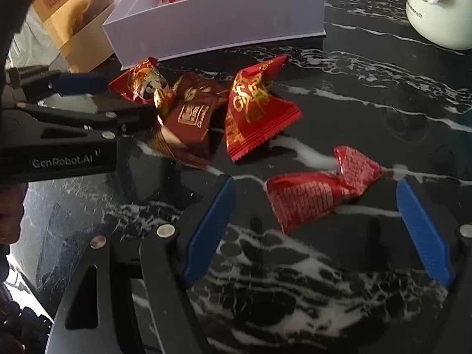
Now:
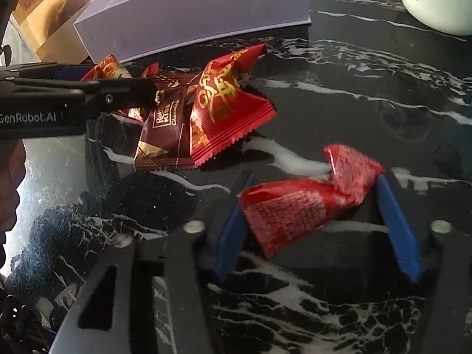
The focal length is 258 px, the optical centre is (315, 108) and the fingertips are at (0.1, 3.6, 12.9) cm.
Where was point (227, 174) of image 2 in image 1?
[256, 167]
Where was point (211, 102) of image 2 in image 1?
[247, 106]
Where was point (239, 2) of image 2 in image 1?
[261, 15]
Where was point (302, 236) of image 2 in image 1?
[312, 218]
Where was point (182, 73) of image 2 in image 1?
[210, 77]
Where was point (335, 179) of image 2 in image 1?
[342, 174]
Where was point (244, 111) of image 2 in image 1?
[275, 113]
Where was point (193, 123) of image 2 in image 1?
[229, 124]
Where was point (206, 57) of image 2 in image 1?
[233, 63]
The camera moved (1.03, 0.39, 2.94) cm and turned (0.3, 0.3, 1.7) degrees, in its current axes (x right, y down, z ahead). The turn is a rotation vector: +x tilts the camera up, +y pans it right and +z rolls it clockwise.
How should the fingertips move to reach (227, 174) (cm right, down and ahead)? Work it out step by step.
In image 1: (256, 167)
Lens distortion: too large to triangulate
Depth ≈ 13.0 cm
Right of the camera ≈ -4.8 cm
Down from the camera ≈ 3.6 cm
Offset = (right, down, depth) - fingertips = (-4.8, 3.6, 13.0) - (0.1, 3.6, 12.9) = (-4.9, 0.0, 0.1) cm
Would the fingertips close on that exact spot? maybe
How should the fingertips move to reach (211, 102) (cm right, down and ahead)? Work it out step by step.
In image 1: (247, 106)
Lens distortion: too large to triangulate
Depth ≈ 12.6 cm
Right of the camera ≈ -5.4 cm
Down from the camera ≈ -0.3 cm
Offset = (right, down, depth) - fingertips = (-5.4, -0.3, 12.6) - (0.1, 3.6, 12.9) = (-5.5, -3.9, -0.3) cm
Would the fingertips close on that exact spot? no
